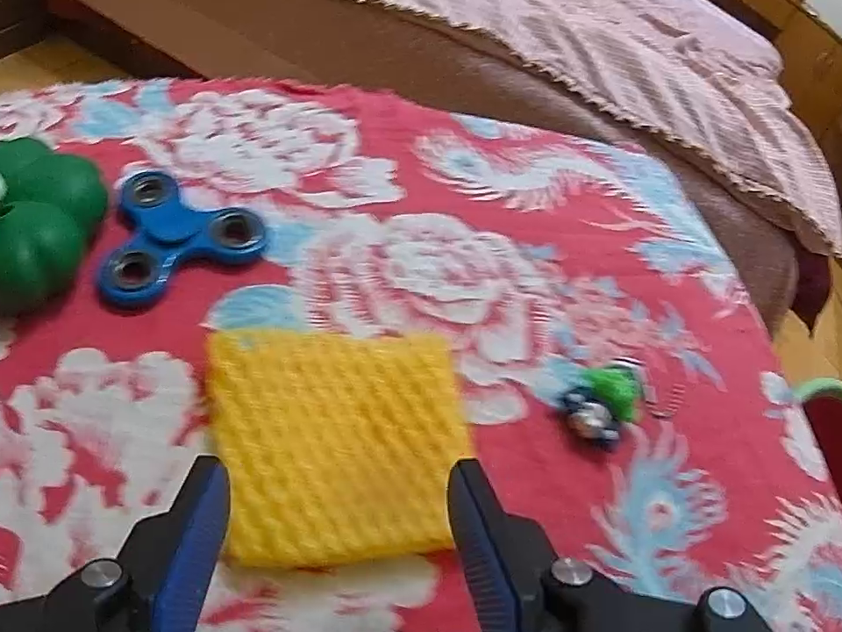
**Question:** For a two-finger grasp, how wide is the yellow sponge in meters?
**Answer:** Approx. 0.079 metres

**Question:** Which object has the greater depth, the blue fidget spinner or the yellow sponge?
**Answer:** The blue fidget spinner

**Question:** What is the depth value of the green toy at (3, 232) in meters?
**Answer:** Approx. 0.166 metres

